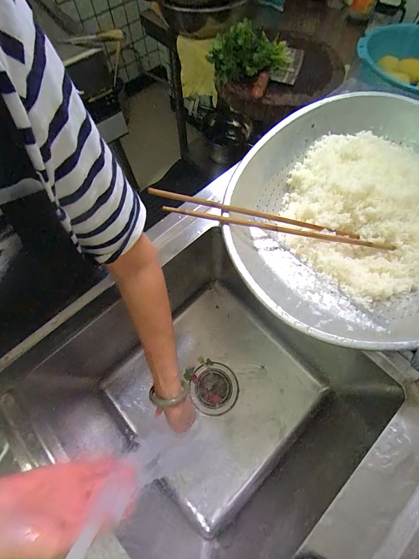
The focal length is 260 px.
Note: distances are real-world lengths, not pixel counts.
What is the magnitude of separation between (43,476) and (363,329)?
1.435ft

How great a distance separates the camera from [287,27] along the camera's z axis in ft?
3.243

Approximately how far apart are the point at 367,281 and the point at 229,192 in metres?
0.293

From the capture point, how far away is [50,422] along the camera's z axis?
38.1 cm

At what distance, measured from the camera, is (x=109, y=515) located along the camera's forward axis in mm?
267

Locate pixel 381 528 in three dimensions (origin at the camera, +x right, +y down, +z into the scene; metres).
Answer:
(0.206, 0.298, 0.315)

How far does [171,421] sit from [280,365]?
0.976 feet

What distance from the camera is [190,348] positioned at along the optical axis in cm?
65.3

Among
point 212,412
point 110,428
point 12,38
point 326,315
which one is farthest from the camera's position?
point 212,412

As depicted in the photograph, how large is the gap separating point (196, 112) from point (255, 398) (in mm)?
1585

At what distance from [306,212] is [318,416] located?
43.2cm

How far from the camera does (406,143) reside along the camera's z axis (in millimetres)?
574

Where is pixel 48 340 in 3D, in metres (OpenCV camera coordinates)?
(-0.252, 0.096, 0.414)

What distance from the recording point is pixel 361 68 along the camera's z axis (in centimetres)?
74.8

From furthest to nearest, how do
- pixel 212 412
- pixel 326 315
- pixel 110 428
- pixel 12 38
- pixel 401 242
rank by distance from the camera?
pixel 212 412 > pixel 110 428 > pixel 401 242 > pixel 326 315 > pixel 12 38

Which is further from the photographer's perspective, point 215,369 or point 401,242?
point 215,369

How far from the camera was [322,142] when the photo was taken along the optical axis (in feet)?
1.845

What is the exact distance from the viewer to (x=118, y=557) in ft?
1.008

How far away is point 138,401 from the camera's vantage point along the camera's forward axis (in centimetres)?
61.1

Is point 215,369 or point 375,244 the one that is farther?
point 215,369

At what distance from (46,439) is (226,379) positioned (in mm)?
381

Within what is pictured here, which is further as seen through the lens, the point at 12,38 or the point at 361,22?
the point at 361,22

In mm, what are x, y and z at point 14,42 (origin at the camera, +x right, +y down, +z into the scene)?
(-106, -129, 143)
